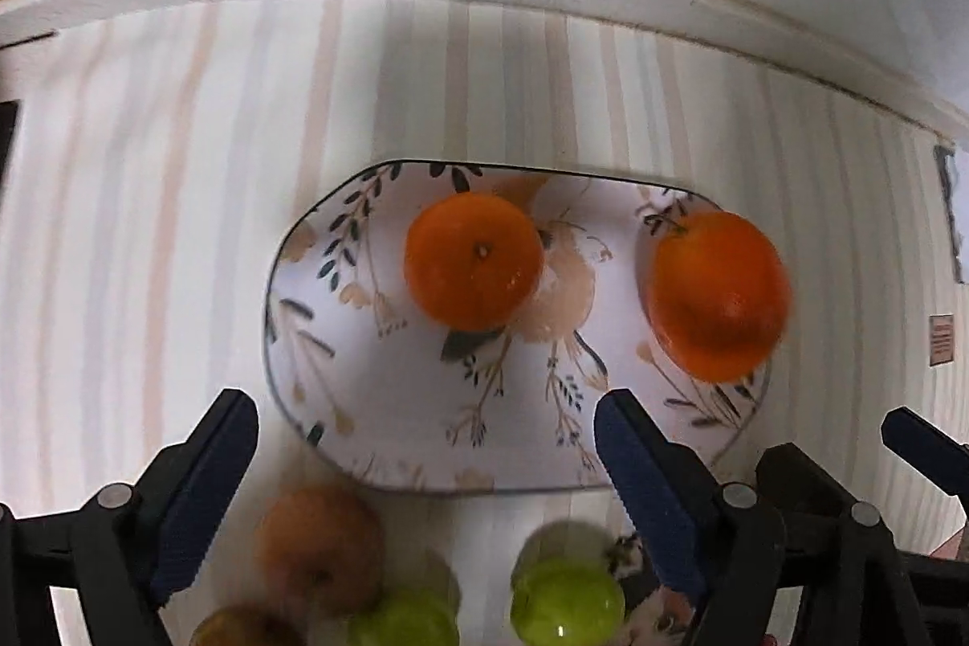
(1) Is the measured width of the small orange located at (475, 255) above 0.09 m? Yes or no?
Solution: No.
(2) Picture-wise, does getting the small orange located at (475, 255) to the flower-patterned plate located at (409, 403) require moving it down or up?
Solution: Down.
